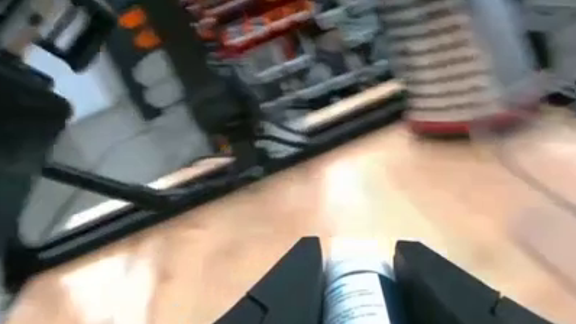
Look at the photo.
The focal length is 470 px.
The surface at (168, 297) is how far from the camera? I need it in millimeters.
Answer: About 490 millimeters.
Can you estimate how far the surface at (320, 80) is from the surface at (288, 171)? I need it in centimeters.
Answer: About 165.6 centimeters.
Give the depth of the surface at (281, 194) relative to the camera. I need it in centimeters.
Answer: The camera is 59.9 centimeters from the surface at (281, 194).
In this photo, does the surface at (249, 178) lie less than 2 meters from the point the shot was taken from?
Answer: yes
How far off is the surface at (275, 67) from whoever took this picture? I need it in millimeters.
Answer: 2235 millimeters.
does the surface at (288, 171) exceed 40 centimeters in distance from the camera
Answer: yes
